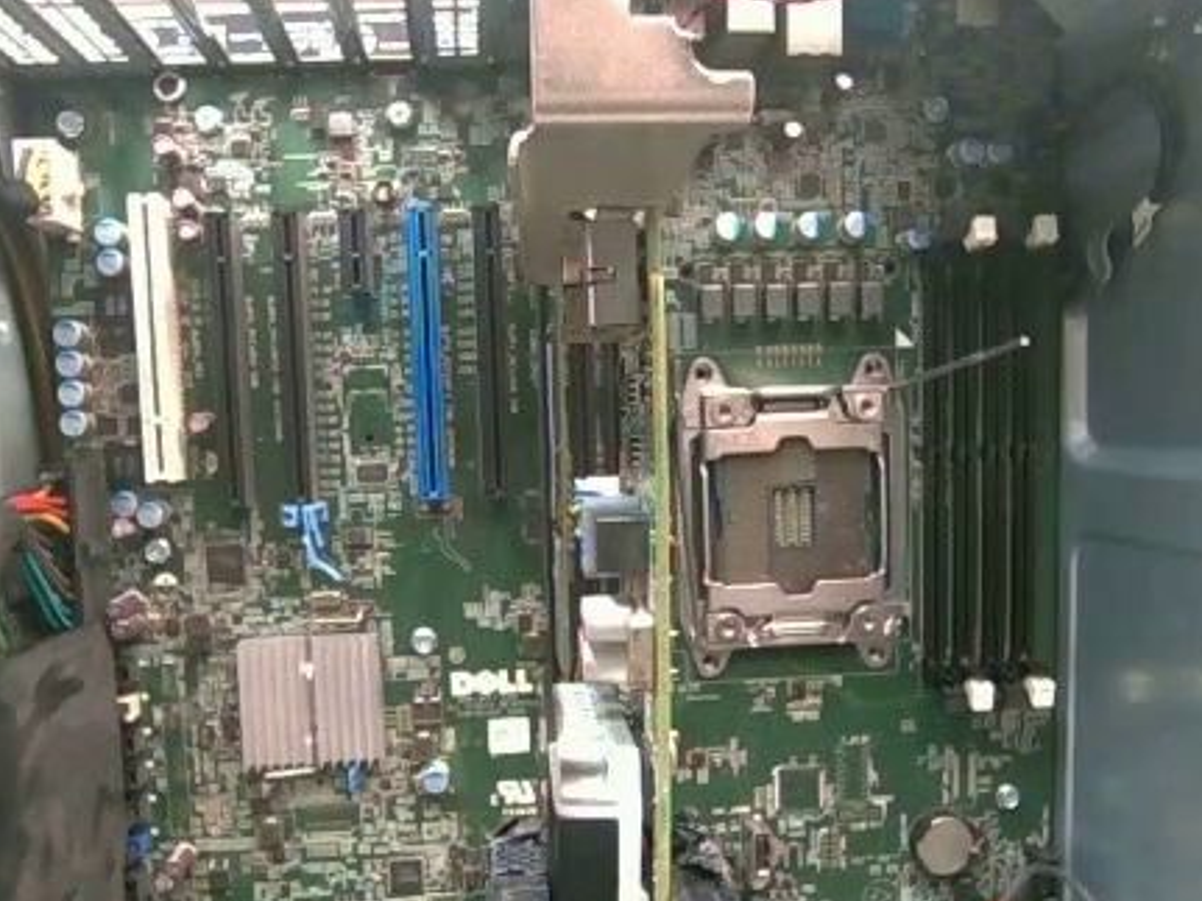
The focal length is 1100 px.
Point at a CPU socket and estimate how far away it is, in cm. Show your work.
Position in the image: (790, 497)
Endpoints: (791, 387), (796, 646)
Size in the image = √((796 - 791)² + (646 - 387)²) = 259 px
True size ≈ 8.4 cm
Distance = focal length · true size / size in the image = 1100 · 8.4 / 259 = 35.7 cm
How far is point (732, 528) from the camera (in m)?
0.354
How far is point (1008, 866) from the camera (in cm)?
37.4
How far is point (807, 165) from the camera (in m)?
0.348
